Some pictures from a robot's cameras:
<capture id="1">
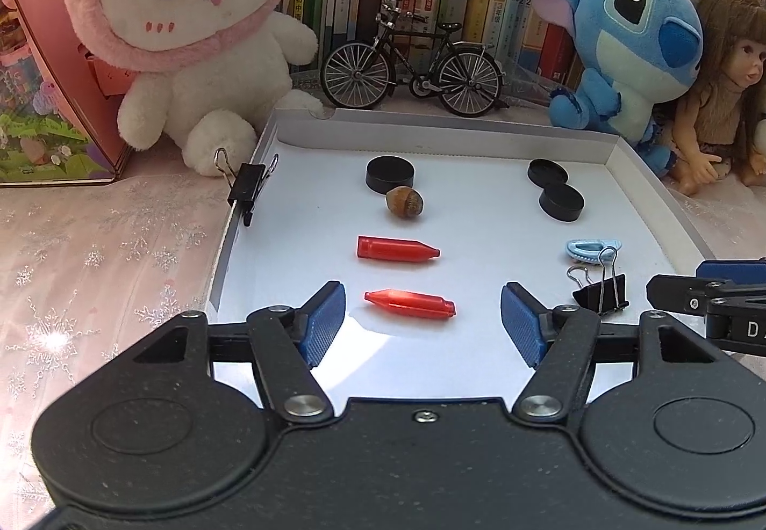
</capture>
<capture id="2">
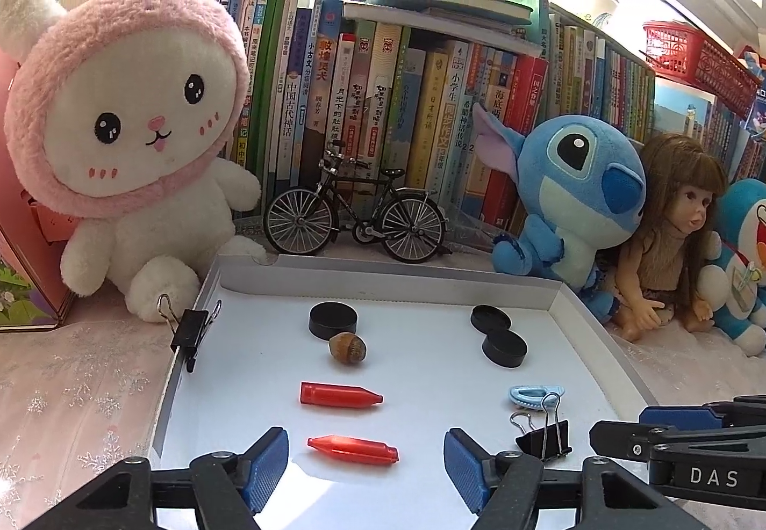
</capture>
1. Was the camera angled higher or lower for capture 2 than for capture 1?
higher
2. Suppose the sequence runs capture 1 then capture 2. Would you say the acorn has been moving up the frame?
no
